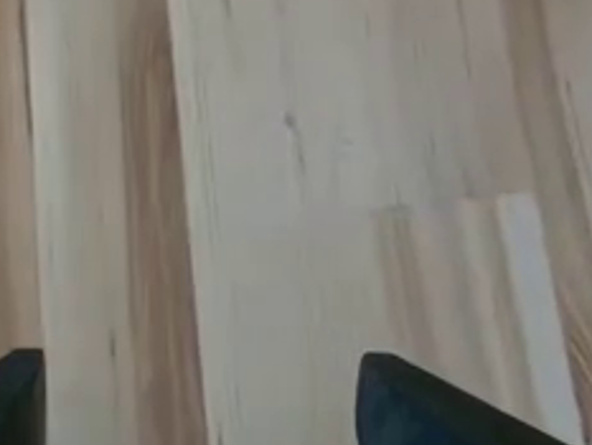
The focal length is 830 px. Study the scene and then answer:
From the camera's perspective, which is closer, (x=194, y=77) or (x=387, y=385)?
(x=387, y=385)

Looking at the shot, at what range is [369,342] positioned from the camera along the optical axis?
0.704ft

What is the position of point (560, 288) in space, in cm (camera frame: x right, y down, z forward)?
(6.2, 1.6, 21.5)

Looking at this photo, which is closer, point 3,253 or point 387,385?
point 387,385

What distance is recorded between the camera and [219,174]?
229 mm

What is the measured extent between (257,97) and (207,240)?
43 mm

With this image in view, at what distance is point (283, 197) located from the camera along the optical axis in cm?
22.6

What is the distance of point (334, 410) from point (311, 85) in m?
0.088

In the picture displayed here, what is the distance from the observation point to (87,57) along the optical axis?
0.793ft

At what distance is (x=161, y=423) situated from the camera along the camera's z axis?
21.3 centimetres

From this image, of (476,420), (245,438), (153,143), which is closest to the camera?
(476,420)

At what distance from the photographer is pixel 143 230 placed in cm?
22.7

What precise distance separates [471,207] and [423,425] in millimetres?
140

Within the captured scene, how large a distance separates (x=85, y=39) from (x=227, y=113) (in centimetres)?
5.1

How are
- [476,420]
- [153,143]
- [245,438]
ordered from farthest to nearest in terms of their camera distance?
[153,143], [245,438], [476,420]

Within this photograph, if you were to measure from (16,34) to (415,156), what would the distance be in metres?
0.125

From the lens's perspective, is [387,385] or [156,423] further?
[156,423]

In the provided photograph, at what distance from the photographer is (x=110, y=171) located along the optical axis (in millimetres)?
232

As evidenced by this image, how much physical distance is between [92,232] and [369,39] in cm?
9.3

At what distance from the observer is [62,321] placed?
22.1 cm

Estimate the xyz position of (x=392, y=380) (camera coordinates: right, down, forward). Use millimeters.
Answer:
(11, 18, 98)

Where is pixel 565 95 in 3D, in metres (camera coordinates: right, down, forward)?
(0.066, -0.032, 0.228)

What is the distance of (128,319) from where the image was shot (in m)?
0.220
